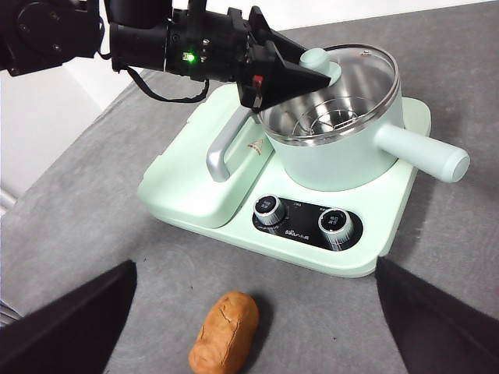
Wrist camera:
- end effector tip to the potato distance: 0.27 meters
